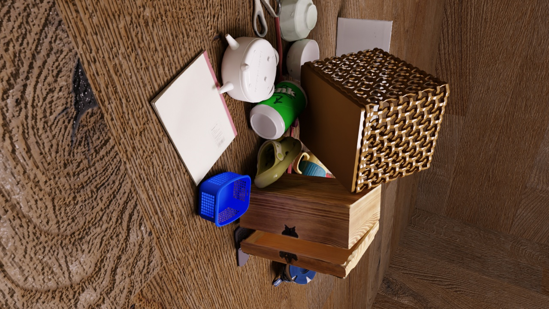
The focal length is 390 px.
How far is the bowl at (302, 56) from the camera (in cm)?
97.1
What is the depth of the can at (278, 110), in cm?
89.8
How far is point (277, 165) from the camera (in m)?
0.908
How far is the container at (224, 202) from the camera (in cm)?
81.3
